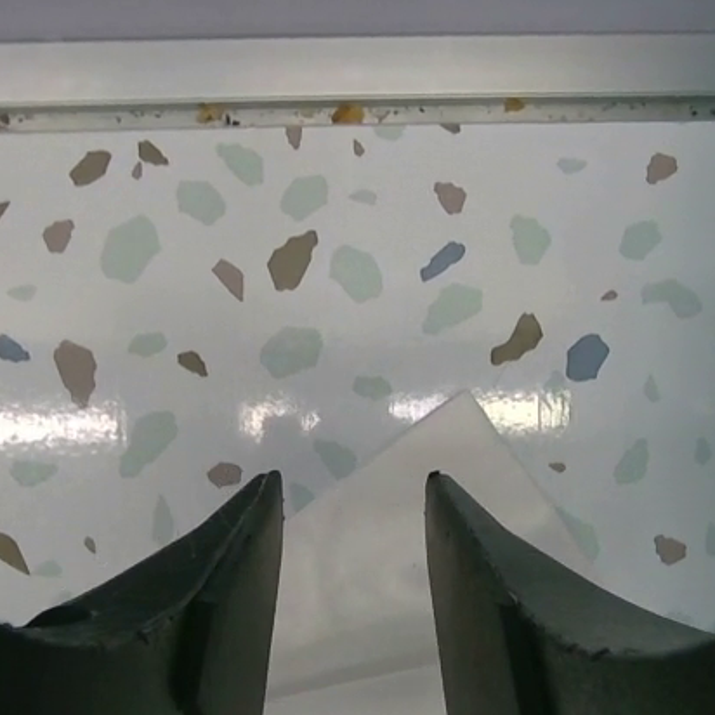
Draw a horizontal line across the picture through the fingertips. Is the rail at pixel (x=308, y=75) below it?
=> No.
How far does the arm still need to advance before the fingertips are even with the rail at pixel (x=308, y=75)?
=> About 13.1 cm.
